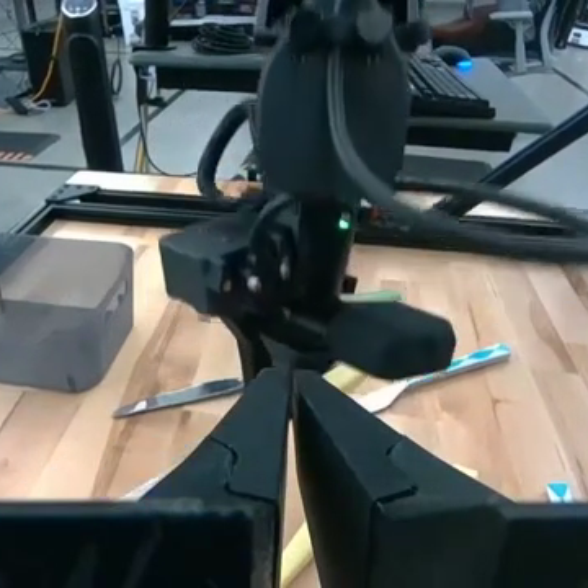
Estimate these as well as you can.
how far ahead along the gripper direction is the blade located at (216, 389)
32 centimetres
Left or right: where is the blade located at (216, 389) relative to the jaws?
left
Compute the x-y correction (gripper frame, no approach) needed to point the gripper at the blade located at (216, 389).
left by 3 centimetres, then down by 18 centimetres
